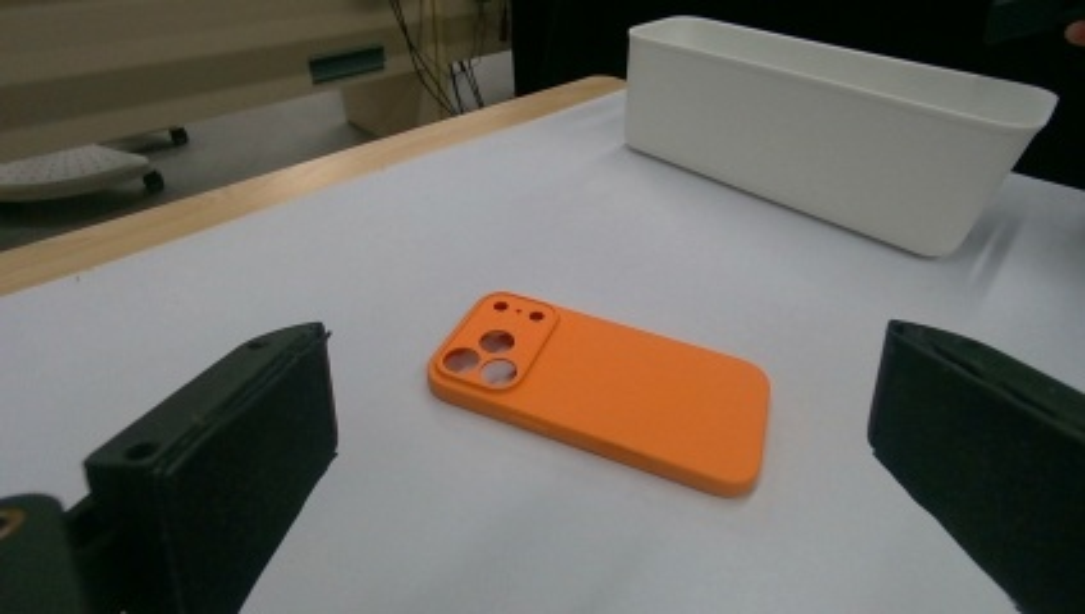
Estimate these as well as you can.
> Name the smaller of the two real objects: the white bin seen at (x=871, y=139) or the orange phone case seen at (x=635, y=395).
The orange phone case.
> Look at the orange phone case seen at (x=635, y=395): is the white bin seen at (x=871, y=139) to its left or its right in the photo?
Right.
> In the image, to move the white bin seen at (x=871, y=139) to the orange phone case seen at (x=635, y=395), is the direction down or up?
Down.
